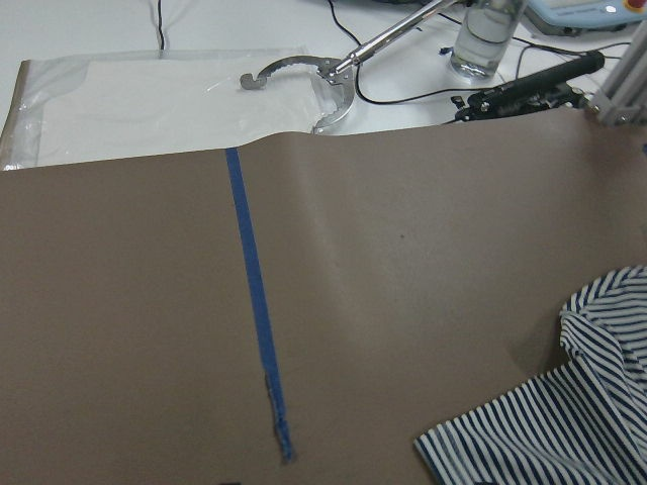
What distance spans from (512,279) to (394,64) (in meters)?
0.424

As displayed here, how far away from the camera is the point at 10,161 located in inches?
19.65

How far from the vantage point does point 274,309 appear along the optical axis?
0.330m

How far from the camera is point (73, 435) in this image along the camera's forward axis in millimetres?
274

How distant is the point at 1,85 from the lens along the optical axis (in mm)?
569

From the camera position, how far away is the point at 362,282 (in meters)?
0.349

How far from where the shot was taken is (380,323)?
332mm

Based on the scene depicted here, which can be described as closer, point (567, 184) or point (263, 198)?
point (263, 198)

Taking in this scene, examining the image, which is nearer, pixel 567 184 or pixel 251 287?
pixel 251 287

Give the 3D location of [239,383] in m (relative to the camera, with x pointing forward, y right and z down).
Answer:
(0.300, -0.054, 0.088)

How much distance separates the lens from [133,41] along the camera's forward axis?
63.9 centimetres

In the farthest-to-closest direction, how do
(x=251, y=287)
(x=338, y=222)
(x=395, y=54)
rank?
(x=395, y=54) → (x=338, y=222) → (x=251, y=287)

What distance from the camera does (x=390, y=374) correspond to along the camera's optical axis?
12.32 inches

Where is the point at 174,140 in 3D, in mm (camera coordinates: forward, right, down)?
(542, -172, -120)

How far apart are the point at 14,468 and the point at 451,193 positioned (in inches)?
14.21

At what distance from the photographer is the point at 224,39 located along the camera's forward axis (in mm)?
664

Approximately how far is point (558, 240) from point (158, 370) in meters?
0.324

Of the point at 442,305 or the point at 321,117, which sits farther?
the point at 321,117

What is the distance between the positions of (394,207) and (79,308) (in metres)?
0.247

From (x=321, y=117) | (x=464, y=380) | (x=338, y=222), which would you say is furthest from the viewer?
(x=321, y=117)

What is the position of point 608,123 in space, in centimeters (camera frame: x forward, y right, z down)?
(46.8, 28.4, -12.1)

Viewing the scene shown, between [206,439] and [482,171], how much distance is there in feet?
1.035

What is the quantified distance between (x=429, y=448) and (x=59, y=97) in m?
0.556
